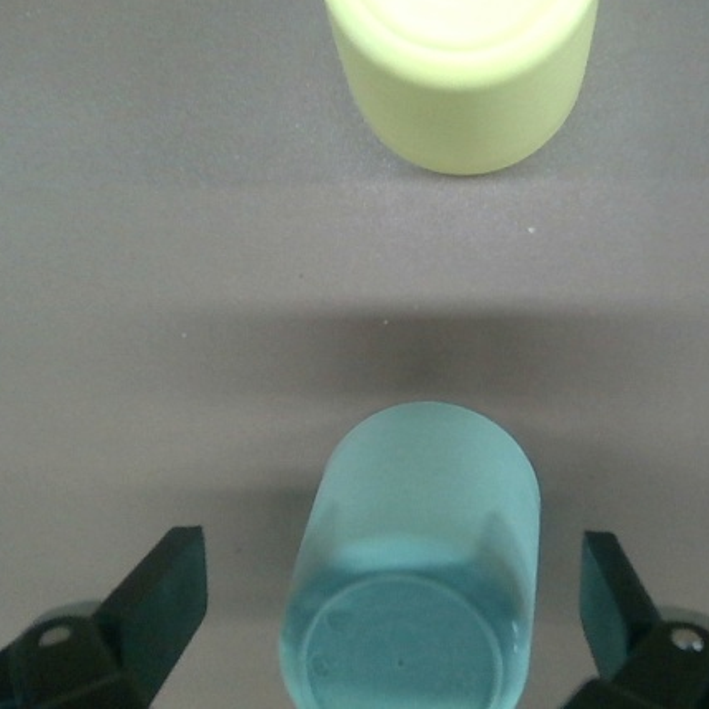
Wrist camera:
Q: Seen in this image, does the yellow cup at pixel [461, 15] lie right or left of the gripper?
A: right
Q: Do the gripper's fingertips sit more than 7 cm away from the blue cup at pixel [413, 580], measured in a straight line? Answer yes or no.
A: no
Q: Hey, in this wrist-cam shot, is the blue cup at pixel [413, 580] down or up from the yellow cup at pixel [461, 15]?
A: down
